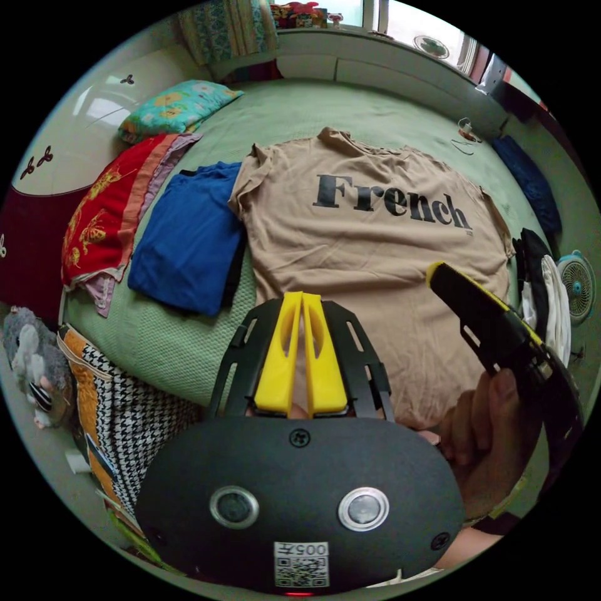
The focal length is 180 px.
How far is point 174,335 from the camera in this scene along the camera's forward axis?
266mm

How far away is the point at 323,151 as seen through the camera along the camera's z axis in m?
0.311

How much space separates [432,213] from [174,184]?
590 millimetres

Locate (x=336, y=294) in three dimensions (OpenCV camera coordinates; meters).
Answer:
(0.050, -0.014, 0.266)

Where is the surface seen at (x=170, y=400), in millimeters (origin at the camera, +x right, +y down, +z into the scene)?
(-441, 320, 424)

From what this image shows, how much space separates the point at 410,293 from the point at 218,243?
32.9cm

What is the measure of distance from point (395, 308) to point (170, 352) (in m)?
0.401

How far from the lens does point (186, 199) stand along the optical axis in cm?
27.8

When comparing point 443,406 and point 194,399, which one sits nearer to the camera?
point 443,406

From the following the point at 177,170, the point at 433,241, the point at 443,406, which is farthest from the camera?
the point at 177,170

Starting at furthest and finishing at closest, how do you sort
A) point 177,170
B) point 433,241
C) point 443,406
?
1. point 177,170
2. point 433,241
3. point 443,406

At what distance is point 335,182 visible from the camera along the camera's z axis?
29.1 centimetres

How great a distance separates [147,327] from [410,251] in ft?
1.700

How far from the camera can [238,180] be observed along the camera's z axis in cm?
25.6

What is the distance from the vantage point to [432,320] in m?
0.252

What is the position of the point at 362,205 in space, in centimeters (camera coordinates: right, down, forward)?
(10.9, -18.1, 28.4)

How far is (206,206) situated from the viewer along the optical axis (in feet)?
0.887

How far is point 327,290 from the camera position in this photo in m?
0.264

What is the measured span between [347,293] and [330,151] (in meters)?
0.340

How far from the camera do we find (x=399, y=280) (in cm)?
25.8

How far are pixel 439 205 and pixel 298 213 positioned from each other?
0.324 m

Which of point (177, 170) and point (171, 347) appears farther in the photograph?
point (177, 170)
